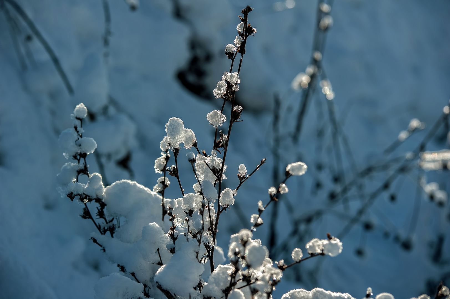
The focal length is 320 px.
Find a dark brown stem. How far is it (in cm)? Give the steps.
Location: (177, 172)
Opposite edges: (174, 149), (182, 195)
Span in the image = √((182 − 174)² + (195 − 149)²) = 47 px
True span ≈ 3.3 cm
Depth = focal length × true span / span in the image = 320 × 3.3 / 47 = 22.5 cm
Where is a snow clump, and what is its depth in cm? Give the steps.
Location: (179, 134)
Opposite edges: (167, 121), (191, 146)
Span in the image = √((191 − 167)² + (146 − 121)²) = 35 px
True span ≈ 2.4 cm
Depth = focal length × true span / span in the image = 320 × 2.4 / 35 = 21.9 cm
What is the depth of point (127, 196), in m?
0.272
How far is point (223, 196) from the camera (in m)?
0.233
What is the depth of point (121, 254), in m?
0.248
